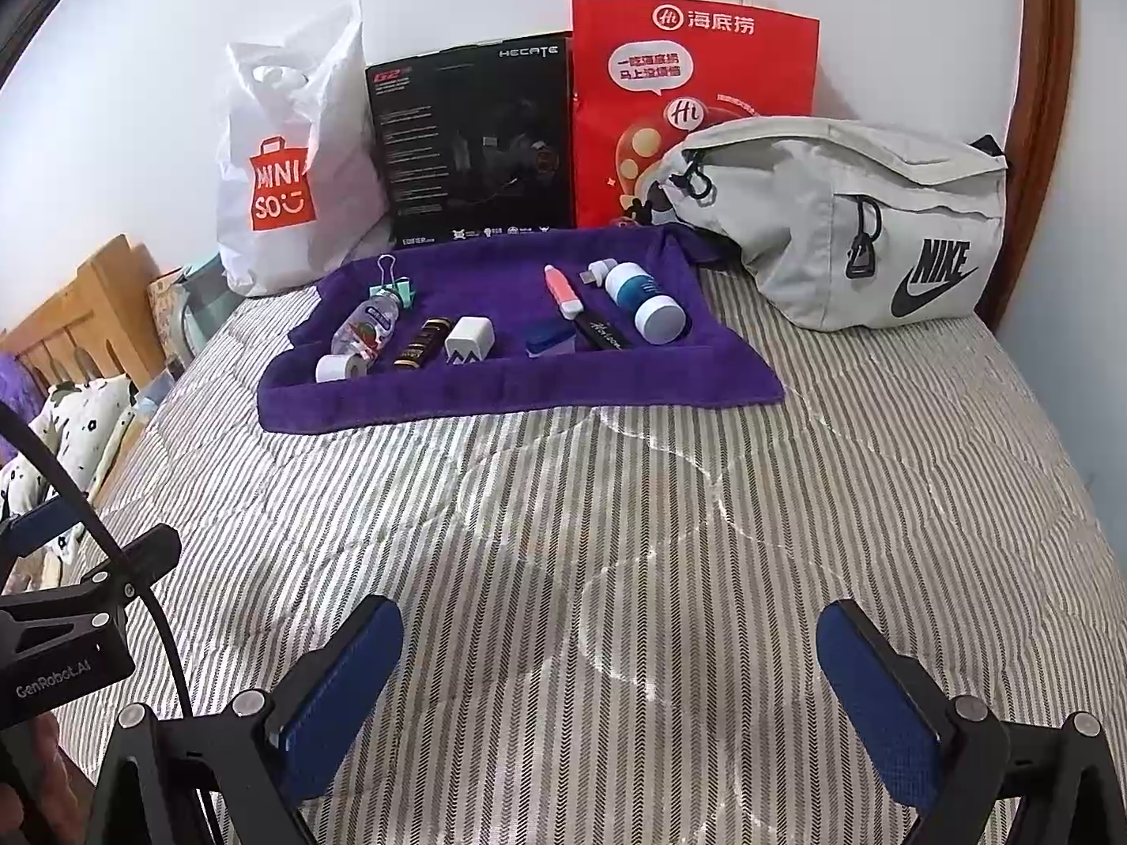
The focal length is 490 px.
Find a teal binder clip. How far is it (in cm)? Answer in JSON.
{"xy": [393, 287], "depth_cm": 39.0}
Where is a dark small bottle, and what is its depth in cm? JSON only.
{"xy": [420, 341], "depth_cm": 34.9}
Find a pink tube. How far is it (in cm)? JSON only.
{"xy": [562, 294], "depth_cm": 38.4}
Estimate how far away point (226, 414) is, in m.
0.330
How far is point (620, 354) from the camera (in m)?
0.296
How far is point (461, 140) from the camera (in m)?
0.391
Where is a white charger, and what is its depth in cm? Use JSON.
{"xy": [469, 337], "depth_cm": 32.5}
